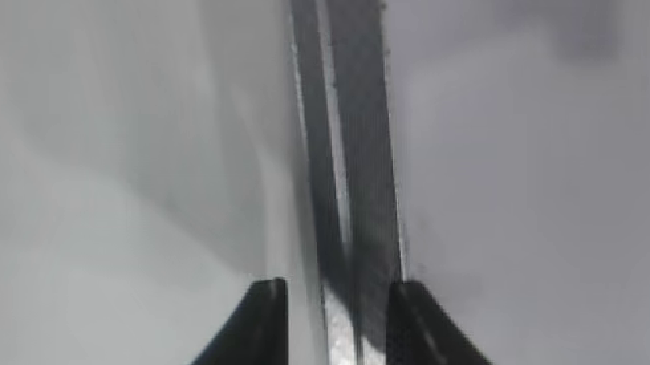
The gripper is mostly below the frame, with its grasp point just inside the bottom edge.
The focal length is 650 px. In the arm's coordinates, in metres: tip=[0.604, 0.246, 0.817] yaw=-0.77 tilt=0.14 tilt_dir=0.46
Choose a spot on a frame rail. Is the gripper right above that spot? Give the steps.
Frame rail: at (346, 125)
Where the gripper would land: (335, 314)
Error right in the image ≈ 0.001 m
Error up in the image ≈ 0.039 m
Image right, in the arm's axes = (cos(yaw), sin(yaw)) = (cos(-0.77), sin(-0.77)) = (0.718, -0.696)
Image up, in the arm's axes = (-sin(yaw), cos(yaw)) = (0.696, 0.718)
Move = error right × image right + error up × image up = 0.001 × (0.718, -0.696) + 0.039 × (0.696, 0.718) = (0.028, 0.027) m
New position = tip + move = (0.604, 0.246) + (0.028, 0.027) = (0.632, 0.273) m
Length of the move = √(0.028² + 0.027²) = 0.039 m
Lined up (within 0.02 m)? 0.039 ≥ 0.02, so no
